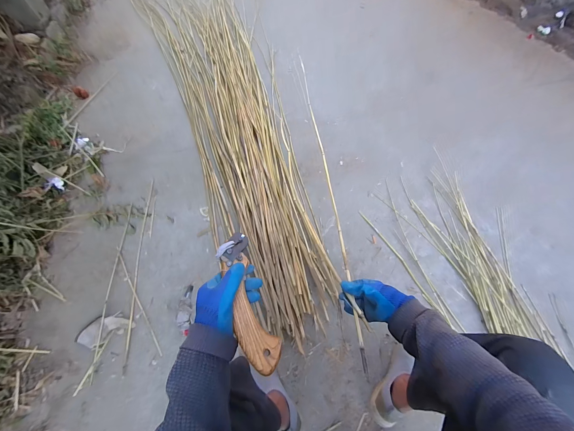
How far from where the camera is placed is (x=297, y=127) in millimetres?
1348

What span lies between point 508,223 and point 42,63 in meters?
2.484

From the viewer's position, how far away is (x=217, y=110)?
132.4cm

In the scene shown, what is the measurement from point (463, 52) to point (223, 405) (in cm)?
214.9

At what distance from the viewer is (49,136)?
3.919 feet

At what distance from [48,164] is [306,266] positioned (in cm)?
121.0

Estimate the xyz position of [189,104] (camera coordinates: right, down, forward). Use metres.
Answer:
(-0.538, -0.610, 1.388)

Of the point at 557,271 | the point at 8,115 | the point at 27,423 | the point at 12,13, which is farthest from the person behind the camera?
the point at 12,13

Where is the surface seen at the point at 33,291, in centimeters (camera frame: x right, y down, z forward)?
(-90.0, 26.9, 89.8)

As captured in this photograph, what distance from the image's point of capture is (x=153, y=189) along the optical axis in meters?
1.129

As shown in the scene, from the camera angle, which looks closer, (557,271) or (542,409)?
(542,409)

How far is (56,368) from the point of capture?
0.779 meters

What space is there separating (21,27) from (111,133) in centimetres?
99.6

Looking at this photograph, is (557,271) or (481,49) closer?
(557,271)

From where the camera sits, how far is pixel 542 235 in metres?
0.989

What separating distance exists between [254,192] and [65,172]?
871mm

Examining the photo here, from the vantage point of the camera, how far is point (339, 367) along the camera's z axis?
0.784 meters

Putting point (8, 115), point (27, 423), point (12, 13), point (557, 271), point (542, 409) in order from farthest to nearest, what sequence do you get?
point (12, 13) > point (8, 115) > point (557, 271) > point (27, 423) > point (542, 409)

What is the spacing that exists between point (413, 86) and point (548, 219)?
0.998 m

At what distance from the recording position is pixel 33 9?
5.104ft

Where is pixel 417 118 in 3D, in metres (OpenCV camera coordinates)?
(0.722, -0.534, 1.395)

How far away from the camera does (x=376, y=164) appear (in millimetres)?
1188
